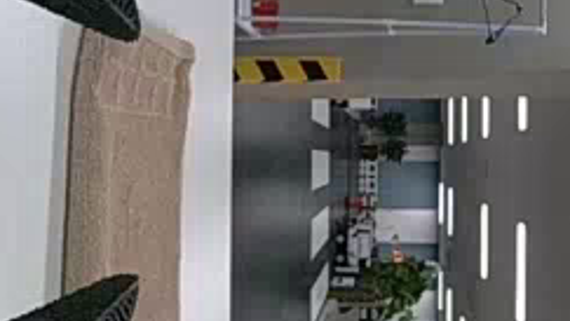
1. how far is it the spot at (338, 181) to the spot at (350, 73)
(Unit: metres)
My estimate is 7.447 metres.
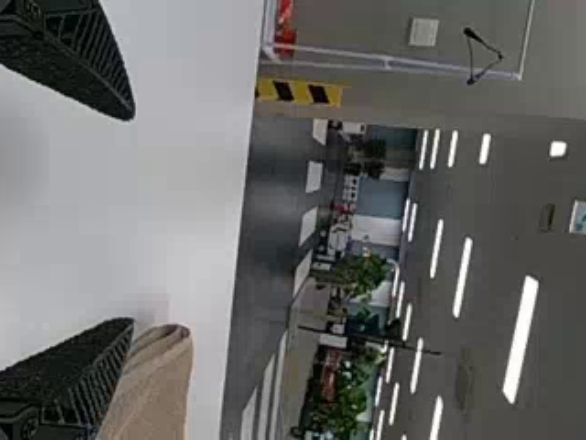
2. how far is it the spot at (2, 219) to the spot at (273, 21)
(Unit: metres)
My estimate is 1.792 metres.
